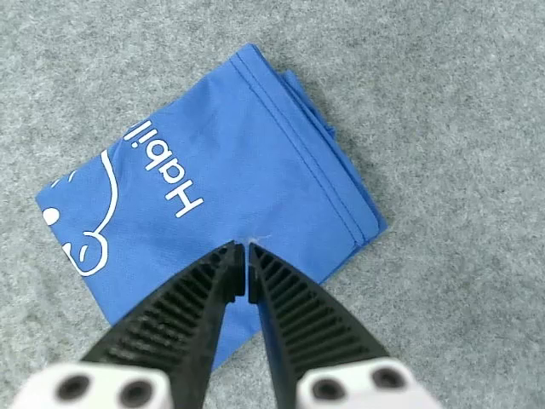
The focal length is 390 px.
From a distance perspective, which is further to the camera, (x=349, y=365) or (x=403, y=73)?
(x=403, y=73)

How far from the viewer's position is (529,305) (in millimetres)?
246

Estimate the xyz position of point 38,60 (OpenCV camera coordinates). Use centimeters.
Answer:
(-15.9, -9.6, 26.8)

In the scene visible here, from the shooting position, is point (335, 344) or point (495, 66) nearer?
point (335, 344)

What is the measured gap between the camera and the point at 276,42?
26.2cm

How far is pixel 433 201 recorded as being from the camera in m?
0.25

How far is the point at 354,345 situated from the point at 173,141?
186 mm

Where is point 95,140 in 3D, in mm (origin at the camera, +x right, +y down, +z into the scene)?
(-117, -40, 264)

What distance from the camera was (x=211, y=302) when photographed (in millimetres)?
105

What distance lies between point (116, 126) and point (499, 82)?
0.838ft

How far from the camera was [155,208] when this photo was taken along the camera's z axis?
0.791ft

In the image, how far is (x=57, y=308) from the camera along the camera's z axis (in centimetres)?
26.0

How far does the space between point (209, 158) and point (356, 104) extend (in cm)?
10.3

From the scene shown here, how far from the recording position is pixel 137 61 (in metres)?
0.27

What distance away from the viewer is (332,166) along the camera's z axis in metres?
0.23

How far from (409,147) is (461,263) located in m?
0.08

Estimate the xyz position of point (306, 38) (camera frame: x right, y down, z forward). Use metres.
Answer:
(0.026, -0.108, 0.261)

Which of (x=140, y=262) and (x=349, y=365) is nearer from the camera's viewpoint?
(x=349, y=365)

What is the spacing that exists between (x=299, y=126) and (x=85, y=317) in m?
0.19

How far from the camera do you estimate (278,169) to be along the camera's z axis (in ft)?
0.77

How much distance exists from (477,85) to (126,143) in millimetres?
228
